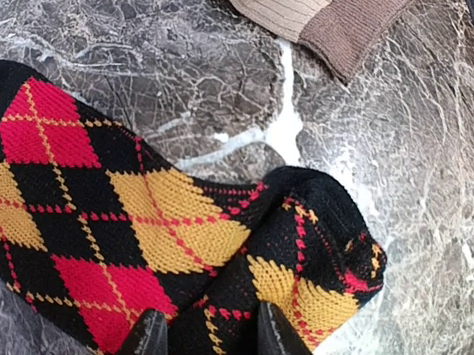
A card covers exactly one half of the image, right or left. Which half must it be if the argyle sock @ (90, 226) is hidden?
Left
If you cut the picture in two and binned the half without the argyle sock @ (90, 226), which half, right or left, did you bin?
Right
